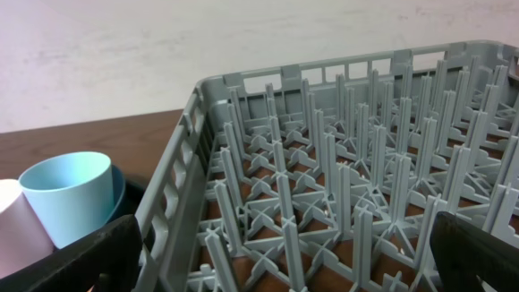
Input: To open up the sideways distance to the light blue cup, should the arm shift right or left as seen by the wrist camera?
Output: right
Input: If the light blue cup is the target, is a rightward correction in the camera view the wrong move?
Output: yes
